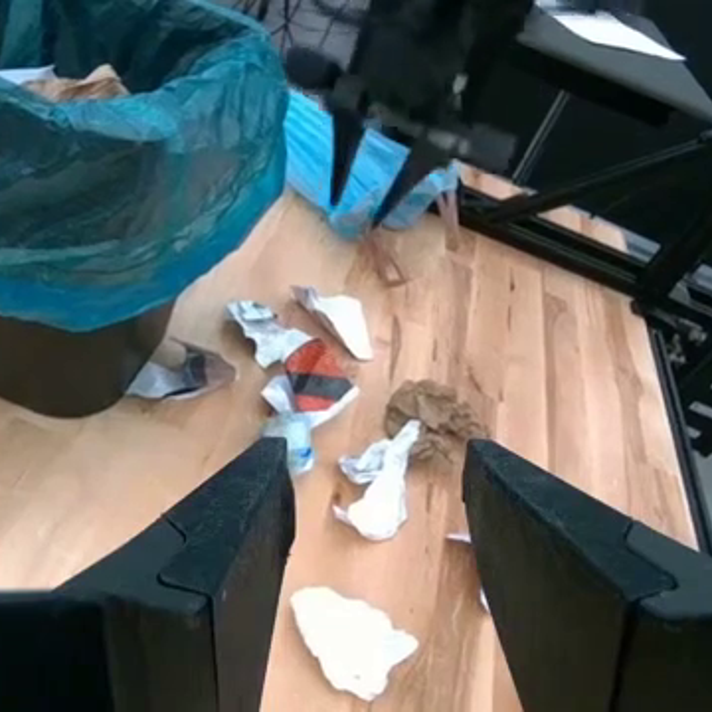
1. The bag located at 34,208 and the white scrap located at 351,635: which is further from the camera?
white scrap
